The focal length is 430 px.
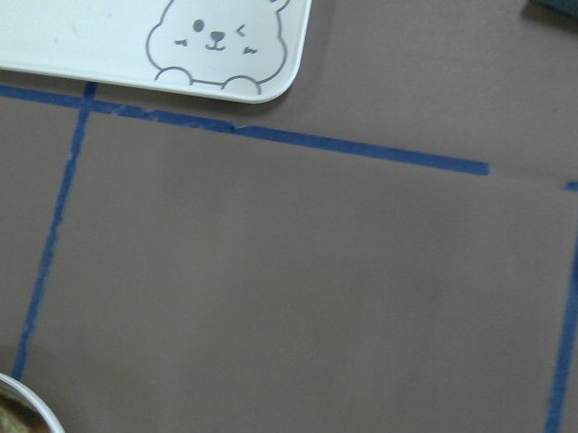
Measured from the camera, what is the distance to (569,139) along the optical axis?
1.037ft

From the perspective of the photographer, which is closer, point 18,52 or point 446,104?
point 446,104

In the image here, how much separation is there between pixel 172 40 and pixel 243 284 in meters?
0.21

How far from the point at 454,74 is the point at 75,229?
32.4 cm

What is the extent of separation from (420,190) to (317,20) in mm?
159

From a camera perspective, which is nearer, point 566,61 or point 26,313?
point 566,61

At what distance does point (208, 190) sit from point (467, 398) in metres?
0.24

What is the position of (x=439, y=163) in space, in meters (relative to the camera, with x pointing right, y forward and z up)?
(0.113, 0.324, 0.040)

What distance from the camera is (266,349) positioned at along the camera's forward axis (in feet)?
1.06

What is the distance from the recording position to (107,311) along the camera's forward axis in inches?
13.37

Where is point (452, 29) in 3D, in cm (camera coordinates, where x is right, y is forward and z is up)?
(12.7, 33.3, 14.6)

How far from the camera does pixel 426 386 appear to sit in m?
0.31

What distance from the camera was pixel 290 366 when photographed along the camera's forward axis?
0.32 m

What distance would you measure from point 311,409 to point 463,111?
0.25 metres

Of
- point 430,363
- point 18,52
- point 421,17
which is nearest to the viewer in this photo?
point 430,363

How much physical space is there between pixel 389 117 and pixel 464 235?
10.5 centimetres

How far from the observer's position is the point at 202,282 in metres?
0.33

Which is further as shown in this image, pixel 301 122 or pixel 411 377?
pixel 301 122

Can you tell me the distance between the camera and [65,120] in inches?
14.15

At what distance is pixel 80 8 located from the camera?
0.36 metres

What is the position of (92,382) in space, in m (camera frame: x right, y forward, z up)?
(-0.153, 0.335, -0.129)

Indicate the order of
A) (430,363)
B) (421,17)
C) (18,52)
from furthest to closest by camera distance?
1. (18,52)
2. (421,17)
3. (430,363)

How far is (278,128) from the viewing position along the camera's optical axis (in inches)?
13.37
